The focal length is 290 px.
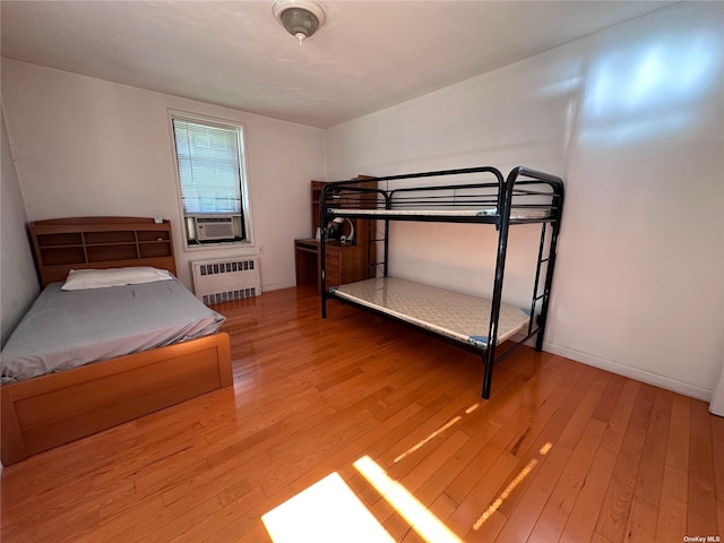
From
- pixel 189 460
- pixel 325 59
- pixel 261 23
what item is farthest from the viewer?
pixel 325 59

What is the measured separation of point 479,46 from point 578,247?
68.6 inches

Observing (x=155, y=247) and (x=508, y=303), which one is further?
(x=155, y=247)

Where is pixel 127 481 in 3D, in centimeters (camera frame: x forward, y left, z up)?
(133, 108, -97)

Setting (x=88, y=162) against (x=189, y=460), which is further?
(x=88, y=162)

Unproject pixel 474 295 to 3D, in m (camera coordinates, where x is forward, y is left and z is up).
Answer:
(2.95, -1.15, -0.25)

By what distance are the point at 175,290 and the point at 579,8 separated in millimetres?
3584

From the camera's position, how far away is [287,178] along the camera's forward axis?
170 inches

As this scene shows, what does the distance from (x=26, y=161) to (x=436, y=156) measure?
392cm

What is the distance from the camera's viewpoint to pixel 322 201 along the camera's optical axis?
303cm

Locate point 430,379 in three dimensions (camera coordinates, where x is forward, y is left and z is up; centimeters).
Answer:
(215, -51, -80)

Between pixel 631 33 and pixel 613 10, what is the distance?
9.8 inches

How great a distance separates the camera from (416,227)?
3.41 meters

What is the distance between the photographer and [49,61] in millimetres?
2520

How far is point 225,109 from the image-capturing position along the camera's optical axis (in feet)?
11.9

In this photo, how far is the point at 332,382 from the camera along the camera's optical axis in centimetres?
209

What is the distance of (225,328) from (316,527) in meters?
2.27

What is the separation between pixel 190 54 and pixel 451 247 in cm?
288

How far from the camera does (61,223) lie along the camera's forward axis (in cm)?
279

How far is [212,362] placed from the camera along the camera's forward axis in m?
1.96

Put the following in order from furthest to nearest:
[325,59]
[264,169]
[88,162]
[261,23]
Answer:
[264,169], [88,162], [325,59], [261,23]

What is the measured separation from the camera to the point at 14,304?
79.4 inches
